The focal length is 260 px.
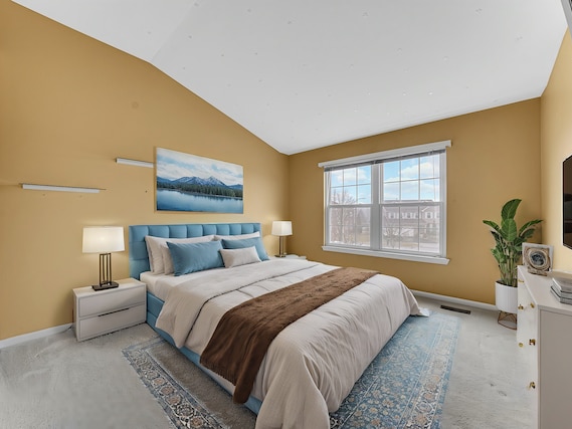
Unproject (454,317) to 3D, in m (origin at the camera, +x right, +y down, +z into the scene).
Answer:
(1.92, 1.18, 3.05)

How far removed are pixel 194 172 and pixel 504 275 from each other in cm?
403

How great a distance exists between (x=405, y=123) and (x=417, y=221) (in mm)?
1433

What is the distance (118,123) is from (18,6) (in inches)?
47.0

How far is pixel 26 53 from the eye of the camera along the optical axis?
2.31 metres

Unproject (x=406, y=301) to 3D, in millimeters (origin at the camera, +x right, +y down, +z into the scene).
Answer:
(1309, 956, 2898)

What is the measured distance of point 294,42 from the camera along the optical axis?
2601mm

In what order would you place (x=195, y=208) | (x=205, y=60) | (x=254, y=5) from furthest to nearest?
(x=195, y=208) > (x=205, y=60) > (x=254, y=5)

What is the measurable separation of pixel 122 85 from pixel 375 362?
12.7 ft

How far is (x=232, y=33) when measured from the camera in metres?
2.58

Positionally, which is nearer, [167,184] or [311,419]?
[311,419]

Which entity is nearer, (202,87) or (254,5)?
(254,5)

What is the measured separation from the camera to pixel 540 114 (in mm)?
3078

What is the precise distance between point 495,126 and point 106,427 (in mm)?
4677

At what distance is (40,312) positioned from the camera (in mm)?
2399

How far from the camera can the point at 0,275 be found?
2.18 meters

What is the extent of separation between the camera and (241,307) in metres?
1.86

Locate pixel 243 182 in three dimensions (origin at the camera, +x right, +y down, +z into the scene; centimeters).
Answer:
(-74, -55, 441)

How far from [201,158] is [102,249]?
5.94 ft

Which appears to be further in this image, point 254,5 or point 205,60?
point 205,60

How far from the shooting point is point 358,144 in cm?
440

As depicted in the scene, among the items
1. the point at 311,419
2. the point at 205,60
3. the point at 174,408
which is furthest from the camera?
the point at 205,60

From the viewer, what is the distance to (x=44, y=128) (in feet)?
7.93
